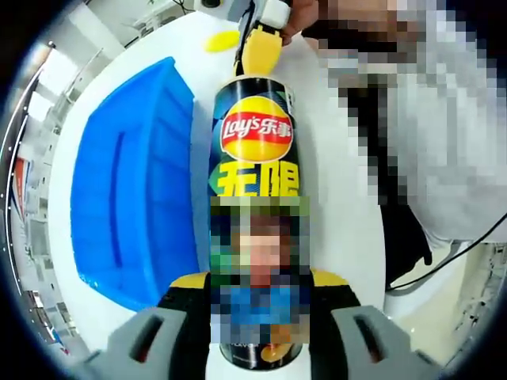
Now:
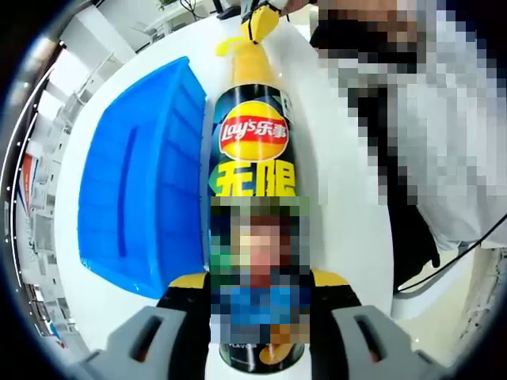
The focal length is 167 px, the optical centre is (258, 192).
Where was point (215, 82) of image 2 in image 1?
[204, 83]
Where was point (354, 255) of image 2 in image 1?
[347, 256]
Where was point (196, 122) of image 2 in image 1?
[183, 127]
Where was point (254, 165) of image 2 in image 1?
moved
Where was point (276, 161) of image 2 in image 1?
moved
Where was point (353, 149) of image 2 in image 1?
[346, 150]
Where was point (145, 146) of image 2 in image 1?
[133, 151]
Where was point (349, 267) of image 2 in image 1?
[343, 268]
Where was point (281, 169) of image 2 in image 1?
moved
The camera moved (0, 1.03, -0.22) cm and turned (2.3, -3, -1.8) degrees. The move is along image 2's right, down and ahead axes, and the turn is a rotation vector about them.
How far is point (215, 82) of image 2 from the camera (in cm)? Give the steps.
Match in image 1: (204, 83)
Lens distortion: too large to triangulate
Depth by eye ≈ 20.2 cm
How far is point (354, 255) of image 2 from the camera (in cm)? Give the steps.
Match in image 1: (347, 256)
Lens distortion: too large to triangulate
Depth by eye ≈ 12.7 cm
